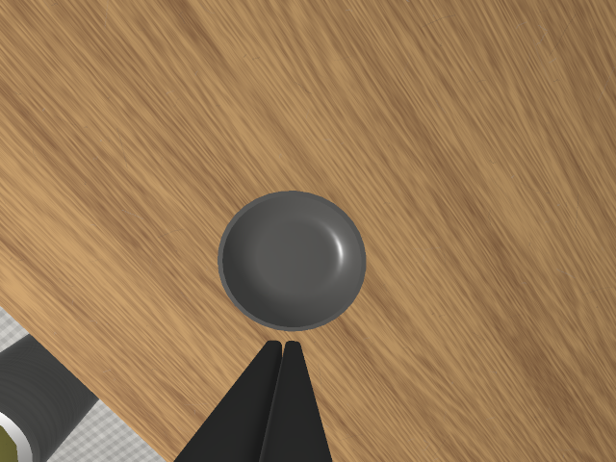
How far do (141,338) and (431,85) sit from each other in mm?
249

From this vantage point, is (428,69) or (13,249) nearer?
(428,69)

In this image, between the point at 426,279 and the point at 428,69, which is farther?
the point at 426,279

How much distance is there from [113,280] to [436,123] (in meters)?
0.229

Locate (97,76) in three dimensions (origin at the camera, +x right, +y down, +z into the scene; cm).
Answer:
(-12.1, -8.9, 18.8)

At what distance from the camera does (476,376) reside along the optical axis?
234 millimetres

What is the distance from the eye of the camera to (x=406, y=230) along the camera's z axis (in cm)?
20.9

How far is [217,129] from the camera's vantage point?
7.66 inches

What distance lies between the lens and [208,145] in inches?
7.75

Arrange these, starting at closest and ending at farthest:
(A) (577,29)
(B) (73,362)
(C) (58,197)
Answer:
1. (A) (577,29)
2. (C) (58,197)
3. (B) (73,362)

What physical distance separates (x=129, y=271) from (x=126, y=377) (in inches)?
3.25

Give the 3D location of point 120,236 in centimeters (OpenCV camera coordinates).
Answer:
(-12.1, 0.3, 21.1)

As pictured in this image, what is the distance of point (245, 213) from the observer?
0.627ft

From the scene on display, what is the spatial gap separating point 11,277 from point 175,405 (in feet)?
0.467

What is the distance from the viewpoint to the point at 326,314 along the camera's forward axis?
20.8 cm

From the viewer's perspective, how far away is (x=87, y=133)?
0.196m

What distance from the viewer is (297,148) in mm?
197
